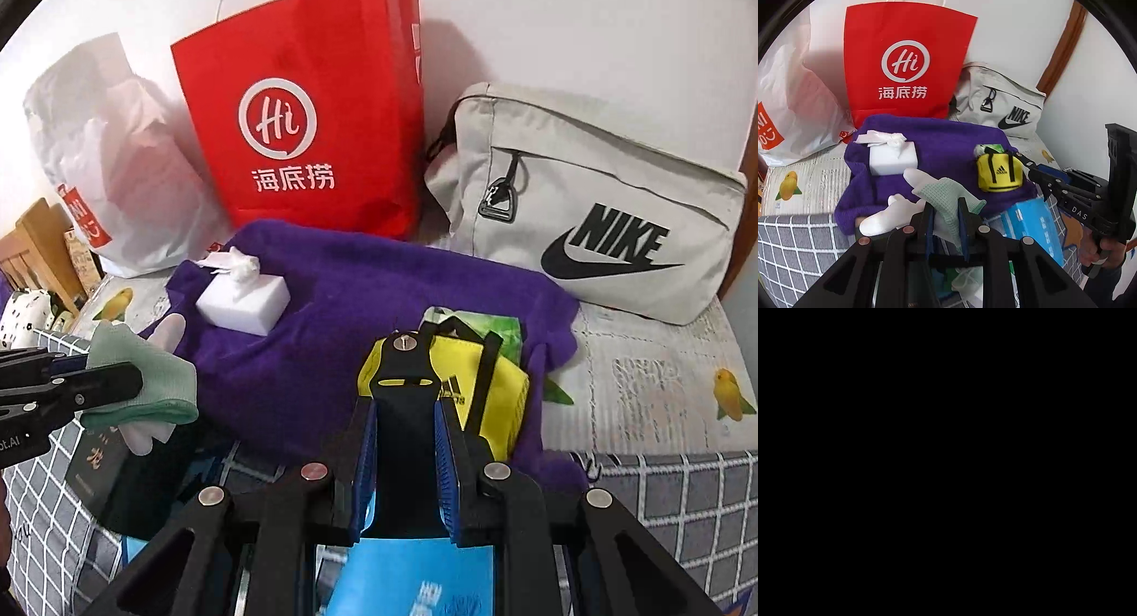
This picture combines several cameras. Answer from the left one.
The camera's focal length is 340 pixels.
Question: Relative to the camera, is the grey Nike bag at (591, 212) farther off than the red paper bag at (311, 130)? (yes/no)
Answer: no

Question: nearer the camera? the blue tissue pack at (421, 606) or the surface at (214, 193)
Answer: the blue tissue pack at (421, 606)

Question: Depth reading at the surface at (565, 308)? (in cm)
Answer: 25.8 cm

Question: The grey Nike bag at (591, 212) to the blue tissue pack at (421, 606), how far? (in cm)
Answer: 29.4 cm

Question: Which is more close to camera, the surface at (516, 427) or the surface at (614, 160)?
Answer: the surface at (516, 427)

